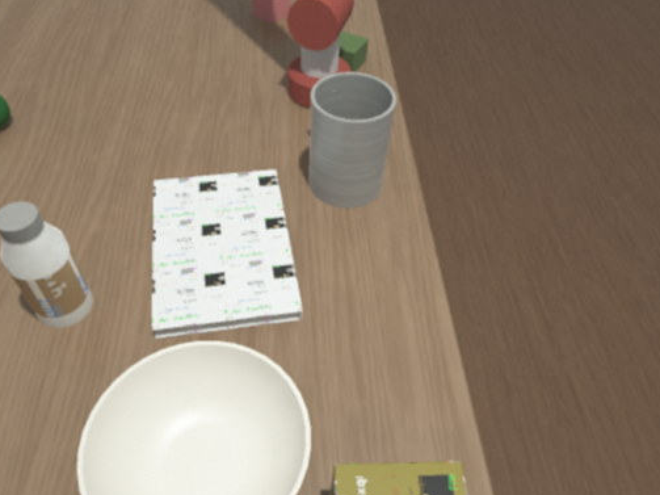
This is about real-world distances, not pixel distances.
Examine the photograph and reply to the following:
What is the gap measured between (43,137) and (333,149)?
0.347 metres

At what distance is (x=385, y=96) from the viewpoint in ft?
1.805

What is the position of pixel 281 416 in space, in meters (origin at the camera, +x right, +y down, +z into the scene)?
(-0.036, 0.123, 0.403)

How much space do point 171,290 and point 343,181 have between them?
196 mm

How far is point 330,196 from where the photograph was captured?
0.576m

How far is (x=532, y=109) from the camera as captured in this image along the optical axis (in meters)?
2.035

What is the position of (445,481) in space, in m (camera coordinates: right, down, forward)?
(0.070, 0.142, 0.337)

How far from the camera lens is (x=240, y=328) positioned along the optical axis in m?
0.480

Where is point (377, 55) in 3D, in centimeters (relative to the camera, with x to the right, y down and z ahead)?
(6.4, -26.2, 78.2)

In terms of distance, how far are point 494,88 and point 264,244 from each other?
5.964ft

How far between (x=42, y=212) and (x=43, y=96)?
0.670ft

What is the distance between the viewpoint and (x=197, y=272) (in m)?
0.502

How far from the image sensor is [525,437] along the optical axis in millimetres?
1218

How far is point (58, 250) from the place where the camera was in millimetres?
426

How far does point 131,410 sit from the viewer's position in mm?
399

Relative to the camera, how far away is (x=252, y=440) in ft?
1.347
